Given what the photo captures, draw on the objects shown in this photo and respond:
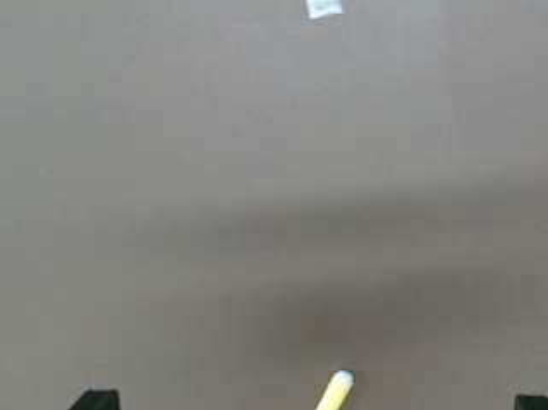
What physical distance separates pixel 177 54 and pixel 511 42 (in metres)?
0.252

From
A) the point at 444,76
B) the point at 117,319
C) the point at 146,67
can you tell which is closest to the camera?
the point at 444,76

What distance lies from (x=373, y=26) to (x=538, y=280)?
235 millimetres

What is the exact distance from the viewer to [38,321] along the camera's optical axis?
571mm

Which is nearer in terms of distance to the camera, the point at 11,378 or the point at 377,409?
the point at 377,409

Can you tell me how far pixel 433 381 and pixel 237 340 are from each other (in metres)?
0.160

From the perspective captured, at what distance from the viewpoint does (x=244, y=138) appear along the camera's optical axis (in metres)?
0.517

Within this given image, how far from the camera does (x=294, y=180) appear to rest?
51.7 centimetres

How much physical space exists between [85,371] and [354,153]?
0.929 ft

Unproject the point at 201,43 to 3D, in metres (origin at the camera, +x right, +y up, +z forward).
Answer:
(-0.054, 0.122, 0.508)

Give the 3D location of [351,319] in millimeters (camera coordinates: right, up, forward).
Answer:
(62, -91, 532)

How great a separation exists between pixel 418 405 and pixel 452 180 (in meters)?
0.185

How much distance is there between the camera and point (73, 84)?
1.735ft

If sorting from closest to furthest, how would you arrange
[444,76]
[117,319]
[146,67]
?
[444,76]
[146,67]
[117,319]

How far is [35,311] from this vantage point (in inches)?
22.44

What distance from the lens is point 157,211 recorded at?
1.767 ft

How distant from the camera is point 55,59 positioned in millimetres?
527

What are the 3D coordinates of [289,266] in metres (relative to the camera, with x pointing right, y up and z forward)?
(0.013, -0.048, 0.531)

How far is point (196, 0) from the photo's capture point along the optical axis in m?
0.502

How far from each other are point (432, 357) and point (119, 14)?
1.183ft

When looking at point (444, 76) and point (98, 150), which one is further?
point (98, 150)

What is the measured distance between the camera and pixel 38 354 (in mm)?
576
